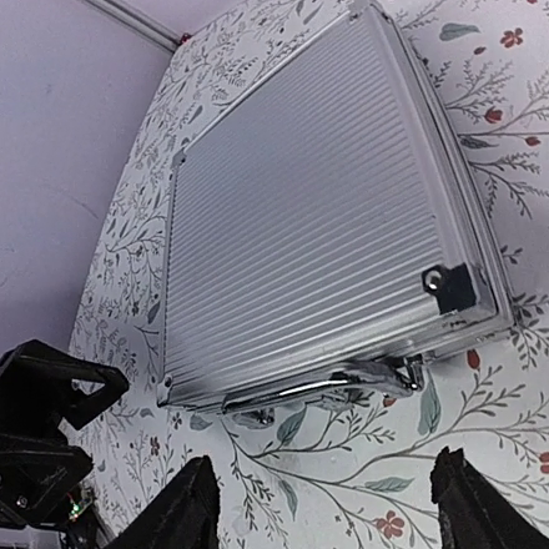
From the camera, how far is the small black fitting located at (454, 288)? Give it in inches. 5 inches
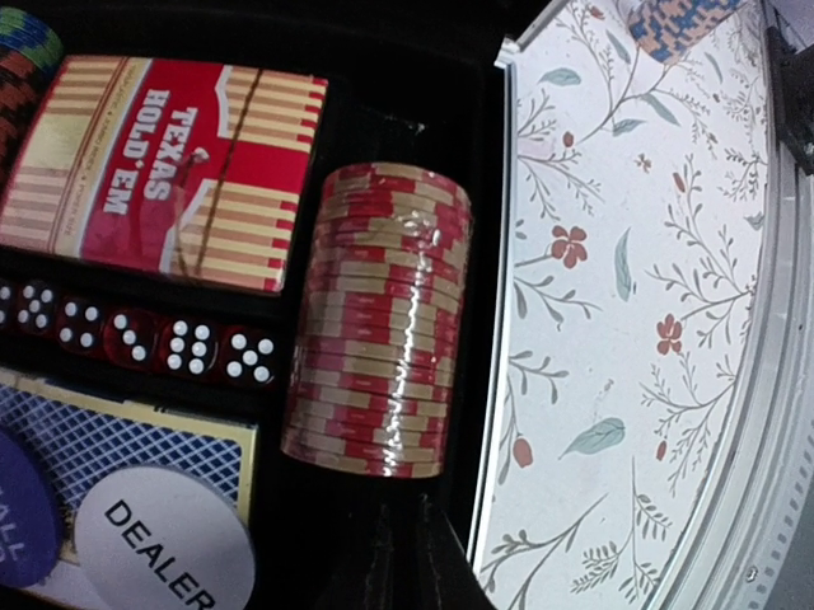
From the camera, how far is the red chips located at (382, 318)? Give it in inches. 3 inches
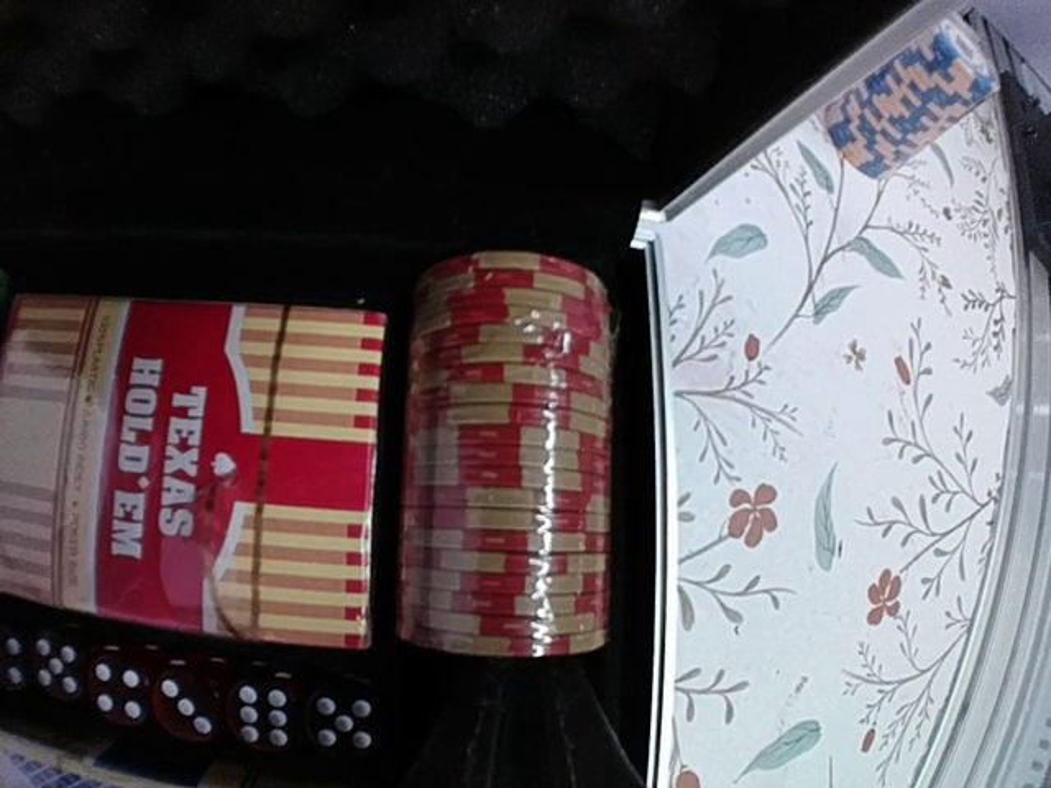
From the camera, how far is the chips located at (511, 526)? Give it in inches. 3 inches
